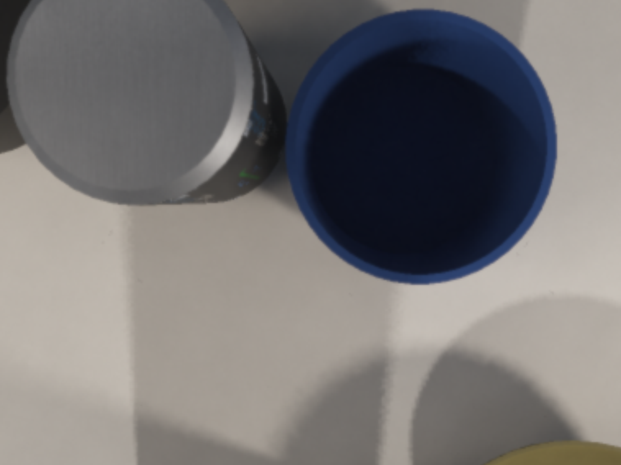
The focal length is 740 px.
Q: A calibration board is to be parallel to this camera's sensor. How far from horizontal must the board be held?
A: 4 degrees.
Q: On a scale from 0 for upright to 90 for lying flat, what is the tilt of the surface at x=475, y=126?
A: 90 degrees.
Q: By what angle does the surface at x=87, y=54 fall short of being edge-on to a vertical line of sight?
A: 90 degrees.
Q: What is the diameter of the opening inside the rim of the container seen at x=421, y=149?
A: 8.1cm.
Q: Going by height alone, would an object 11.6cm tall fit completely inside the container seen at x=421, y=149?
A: No.
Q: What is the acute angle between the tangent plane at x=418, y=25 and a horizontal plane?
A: 87 degrees.
